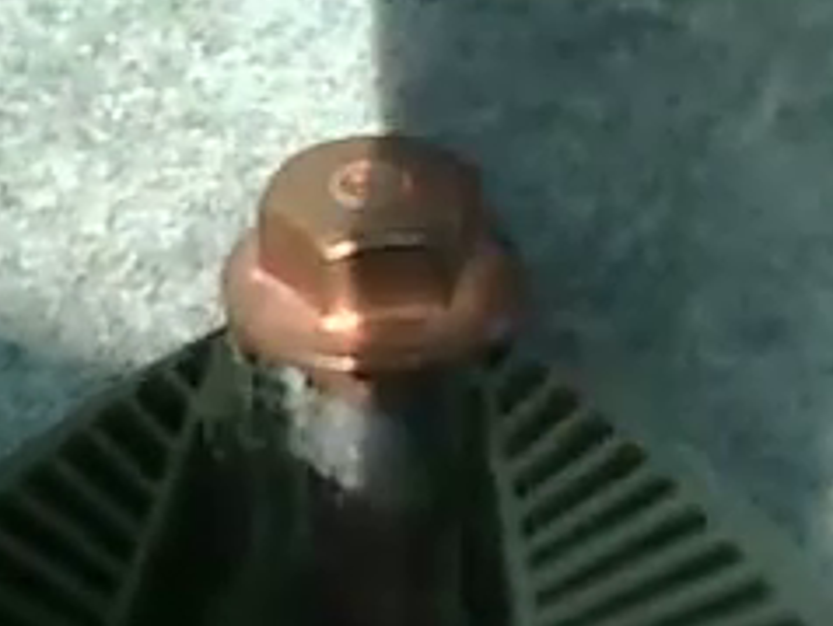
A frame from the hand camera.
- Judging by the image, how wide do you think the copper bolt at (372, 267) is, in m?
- 0.019 m
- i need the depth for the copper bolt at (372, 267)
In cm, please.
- 10.2 cm
